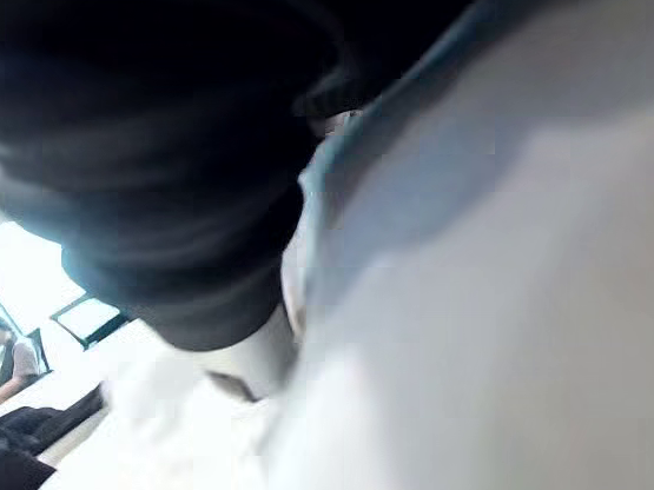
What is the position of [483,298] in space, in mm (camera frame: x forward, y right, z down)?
(96, 41, 14)

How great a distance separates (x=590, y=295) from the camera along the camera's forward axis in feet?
0.279

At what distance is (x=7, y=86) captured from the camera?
2.96 inches

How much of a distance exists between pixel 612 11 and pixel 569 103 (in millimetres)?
24

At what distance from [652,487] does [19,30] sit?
0.486 ft

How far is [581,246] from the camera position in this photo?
0.289 feet

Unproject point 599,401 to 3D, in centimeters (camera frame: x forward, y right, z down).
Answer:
(7.9, 5.9, 3.4)

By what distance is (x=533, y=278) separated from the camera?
91 millimetres

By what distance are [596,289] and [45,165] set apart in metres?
0.132

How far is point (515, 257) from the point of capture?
3.73 inches

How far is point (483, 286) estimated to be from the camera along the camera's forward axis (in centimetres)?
9.7

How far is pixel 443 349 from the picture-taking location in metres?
0.099

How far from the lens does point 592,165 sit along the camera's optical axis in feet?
0.300

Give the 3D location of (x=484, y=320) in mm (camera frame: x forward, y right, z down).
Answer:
(94, 40, 20)

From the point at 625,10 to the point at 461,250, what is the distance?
0.070 metres

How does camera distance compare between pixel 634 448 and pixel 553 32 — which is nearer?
pixel 634 448

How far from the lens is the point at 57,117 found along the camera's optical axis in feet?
0.262

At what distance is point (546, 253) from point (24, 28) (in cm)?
11.8

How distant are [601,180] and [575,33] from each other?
41 millimetres
